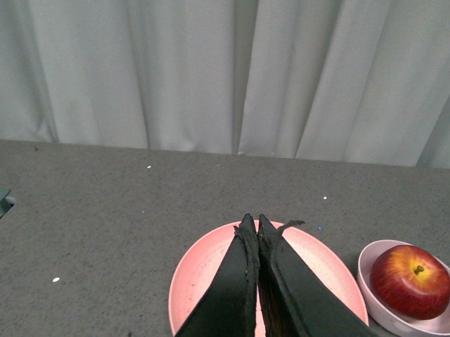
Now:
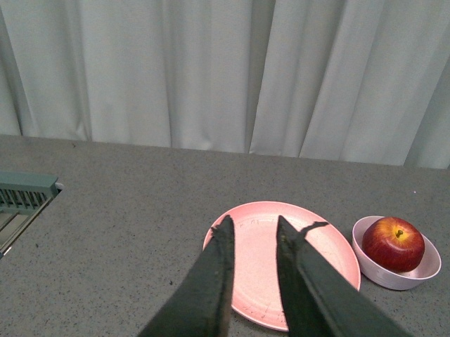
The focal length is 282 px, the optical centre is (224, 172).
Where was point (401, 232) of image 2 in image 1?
[421, 268]
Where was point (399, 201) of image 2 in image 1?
[412, 212]
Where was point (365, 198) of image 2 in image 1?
[373, 209]
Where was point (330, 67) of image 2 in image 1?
[332, 53]
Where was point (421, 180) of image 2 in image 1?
[437, 184]
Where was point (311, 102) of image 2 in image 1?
[308, 94]
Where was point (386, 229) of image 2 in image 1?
[402, 265]
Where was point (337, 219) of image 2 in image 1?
[338, 239]
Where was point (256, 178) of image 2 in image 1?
[245, 186]
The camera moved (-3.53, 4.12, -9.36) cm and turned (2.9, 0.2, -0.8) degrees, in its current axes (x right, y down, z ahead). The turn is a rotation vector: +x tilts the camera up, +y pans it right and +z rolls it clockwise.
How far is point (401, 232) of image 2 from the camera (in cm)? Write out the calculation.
Match in image 1: (421, 268)
Lens distortion: small
With the camera's turn undone = (421, 268) rotated by (-2.9, -0.2, 0.8) degrees = (422, 287)
Shift in y = 287 − 232 = 55 px
Pixels from centre = 287 − 172 = 115 px
Depth = (focal length × move down − pixels from centre × move ahead) / shift = (282 × 4.12 − 115 × (-9.36)) / 55 = (1161.84 − (-1076.4)) / 55 = 2238.24 / 55 = 40.7 cm
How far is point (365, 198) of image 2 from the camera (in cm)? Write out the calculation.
Match in image 1: (373, 209)
Lens distortion: small
With the camera's turn undone = (373, 209) rotated by (-2.9, -0.2, 0.8) degrees = (372, 226)
Shift in y = 226 − 198 = 28 px
Pixels from centre = 226 − 172 = 54 px
Depth = (focal length × move down − pixels from centre × move ahead) / shift = (282 × 4.12 − 54 × (-9.36)) / 28 = (1161.84 − (-505.44)) / 28 = 1667.28 / 28 = 59.5 cm
